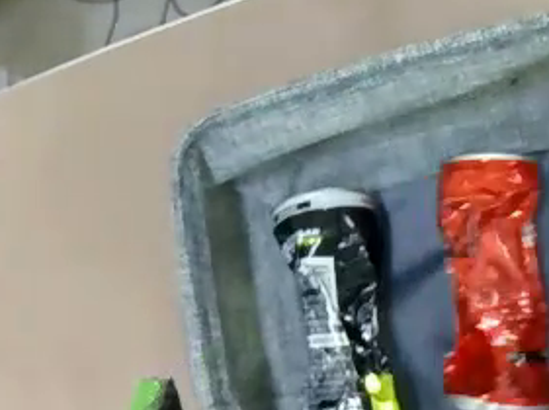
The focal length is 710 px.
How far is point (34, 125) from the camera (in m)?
0.471
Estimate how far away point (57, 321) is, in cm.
43.9
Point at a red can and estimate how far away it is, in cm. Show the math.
Pixel: (497, 282)
Endpoints: (491, 156), (500, 409)
Size in the image = sqrt((500 - 491)^2 + (409 - 156)^2) = 253 px
True size: about 11.9 cm
Depth = focal length * true size / size in the image = 710 * 11.9 / 253 = 33.4 cm
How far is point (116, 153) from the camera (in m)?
0.446
